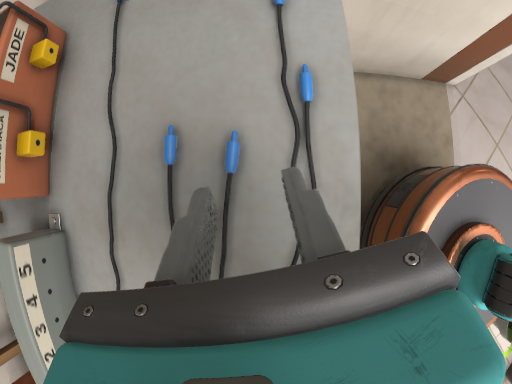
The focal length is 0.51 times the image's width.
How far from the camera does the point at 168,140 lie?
0.254 metres

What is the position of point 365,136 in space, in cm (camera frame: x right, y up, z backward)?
(45.2, 22.9, -100.2)

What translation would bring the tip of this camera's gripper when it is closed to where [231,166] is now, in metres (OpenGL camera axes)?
(-0.019, 0.025, -0.098)

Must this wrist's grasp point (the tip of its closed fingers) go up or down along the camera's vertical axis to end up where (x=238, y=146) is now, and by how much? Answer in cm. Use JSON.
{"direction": "up", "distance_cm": 4.4}

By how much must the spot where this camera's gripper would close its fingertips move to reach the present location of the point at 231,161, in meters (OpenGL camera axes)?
(-0.019, 0.029, -0.097)

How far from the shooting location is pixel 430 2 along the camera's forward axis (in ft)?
1.479

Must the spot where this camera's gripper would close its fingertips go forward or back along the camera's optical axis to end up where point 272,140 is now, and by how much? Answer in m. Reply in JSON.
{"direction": "forward", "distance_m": 0.106}

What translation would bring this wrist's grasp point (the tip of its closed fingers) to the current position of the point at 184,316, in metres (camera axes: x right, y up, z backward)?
(-0.013, -0.030, 0.095)

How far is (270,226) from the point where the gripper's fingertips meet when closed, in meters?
0.116

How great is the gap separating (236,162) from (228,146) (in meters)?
0.017

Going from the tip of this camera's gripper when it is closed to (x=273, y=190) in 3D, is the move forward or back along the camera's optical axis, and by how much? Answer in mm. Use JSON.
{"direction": "forward", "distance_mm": 108}

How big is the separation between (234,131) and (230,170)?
1.53 inches

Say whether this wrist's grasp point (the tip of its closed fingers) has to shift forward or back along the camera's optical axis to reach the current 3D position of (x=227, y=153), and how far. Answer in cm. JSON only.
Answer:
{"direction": "forward", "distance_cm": 9.8}

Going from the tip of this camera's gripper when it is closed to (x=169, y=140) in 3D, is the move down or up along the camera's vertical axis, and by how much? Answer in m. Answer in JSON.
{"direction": "up", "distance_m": 0.053}

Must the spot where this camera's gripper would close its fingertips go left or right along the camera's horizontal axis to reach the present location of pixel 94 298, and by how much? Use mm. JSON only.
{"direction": "left", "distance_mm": 47}

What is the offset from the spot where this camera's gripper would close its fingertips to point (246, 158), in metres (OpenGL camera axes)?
(-0.005, 0.034, -0.108)

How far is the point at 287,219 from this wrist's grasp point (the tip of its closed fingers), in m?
0.117

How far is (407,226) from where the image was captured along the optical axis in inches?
24.18

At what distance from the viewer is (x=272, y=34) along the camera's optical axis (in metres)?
0.254
